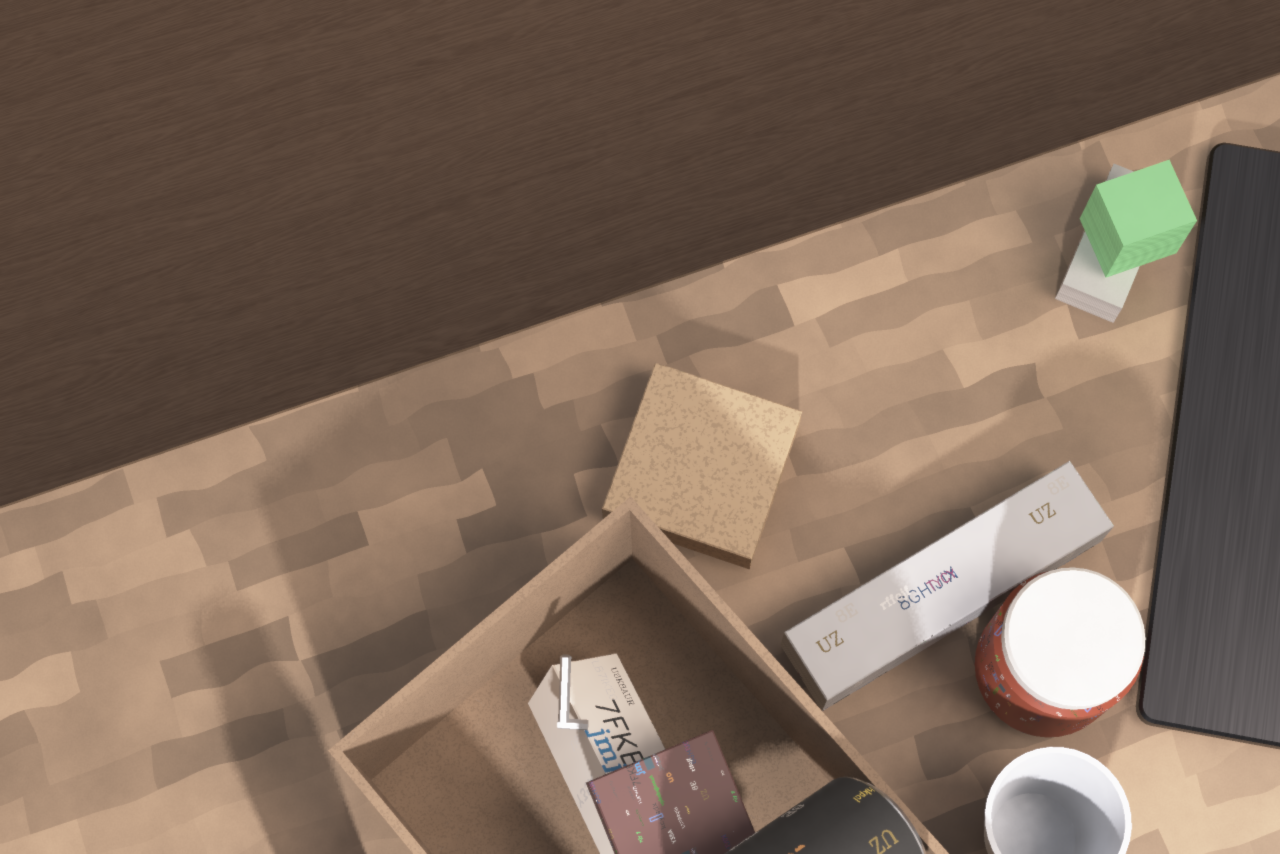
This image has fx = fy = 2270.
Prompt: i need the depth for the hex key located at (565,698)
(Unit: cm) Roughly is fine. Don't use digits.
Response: One hundred nineteen centimetres

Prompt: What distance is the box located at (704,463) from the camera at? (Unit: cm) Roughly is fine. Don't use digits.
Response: One hundred twenty-seven centimetres

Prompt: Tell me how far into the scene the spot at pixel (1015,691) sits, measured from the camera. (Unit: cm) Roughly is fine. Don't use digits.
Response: One hundred eighteen centimetres

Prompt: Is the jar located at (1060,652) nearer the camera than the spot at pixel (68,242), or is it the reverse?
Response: The jar located at (1060,652)

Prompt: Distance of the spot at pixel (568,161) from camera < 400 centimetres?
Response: Yes

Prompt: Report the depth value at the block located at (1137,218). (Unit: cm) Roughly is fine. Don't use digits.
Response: One hundred twenty-five centimetres

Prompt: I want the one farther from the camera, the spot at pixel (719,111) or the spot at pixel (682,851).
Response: The spot at pixel (719,111)

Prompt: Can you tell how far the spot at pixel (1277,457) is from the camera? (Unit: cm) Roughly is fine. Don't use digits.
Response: One hundred twenty-eight centimetres

